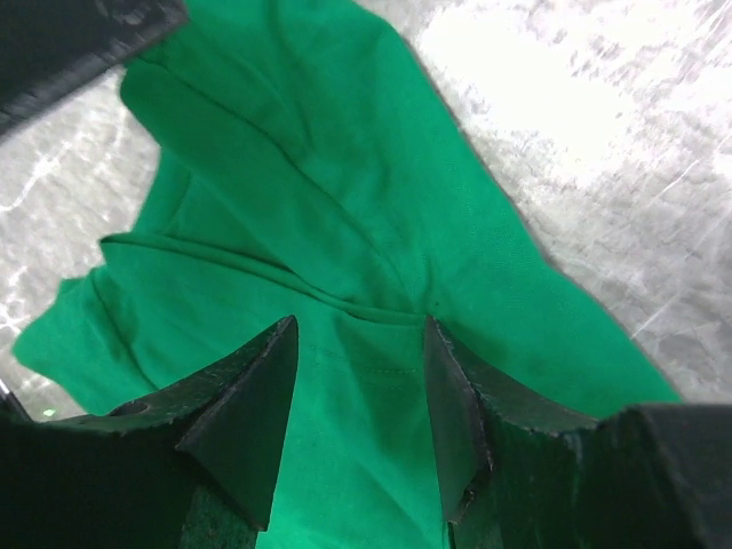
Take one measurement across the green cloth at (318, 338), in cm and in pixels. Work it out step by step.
Actual size ≈ 16.5 cm
Edge pixels: (122, 85), (437, 492)
Size in pixels = sqrt((437 - 122)^2 + (492 - 85)^2) = 515 px
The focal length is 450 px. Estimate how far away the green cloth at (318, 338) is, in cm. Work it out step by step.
Distance from the camera = focal length * actual size / size in pixels = 450 * 16.5 / 515 = 14.4 cm
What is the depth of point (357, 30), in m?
0.14
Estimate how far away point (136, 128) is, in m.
0.22
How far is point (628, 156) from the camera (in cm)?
13.1
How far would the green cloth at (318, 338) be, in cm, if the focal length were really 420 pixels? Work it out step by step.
Distance from the camera = focal length * actual size / size in pixels = 420 * 16.5 / 515 = 13.5 cm
